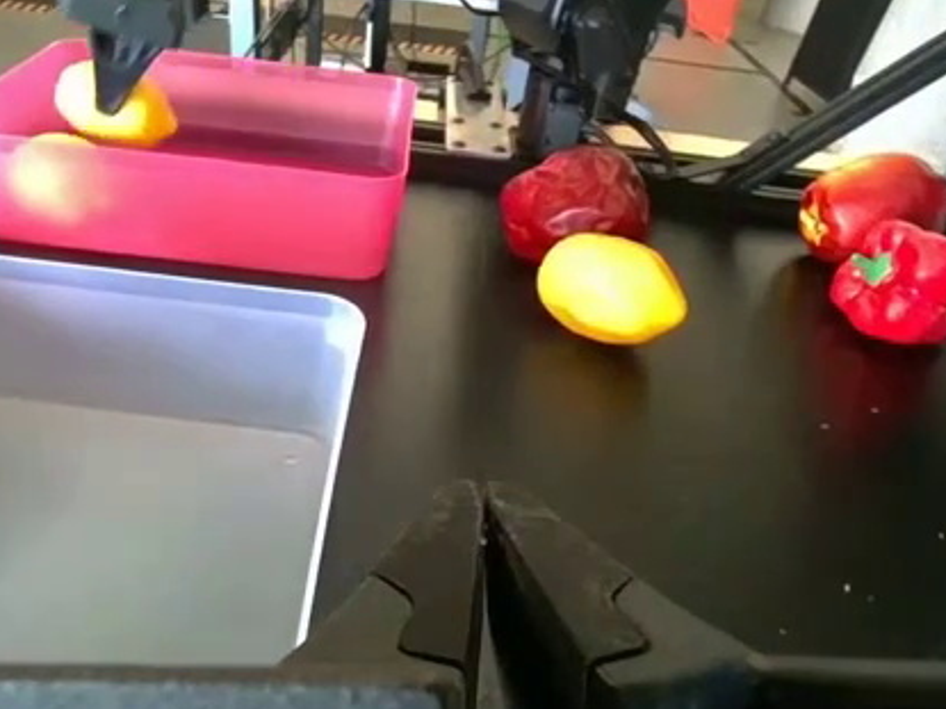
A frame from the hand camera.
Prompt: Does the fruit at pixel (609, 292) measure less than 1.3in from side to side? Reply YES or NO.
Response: NO

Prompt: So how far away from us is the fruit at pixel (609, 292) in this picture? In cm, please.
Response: 37.6

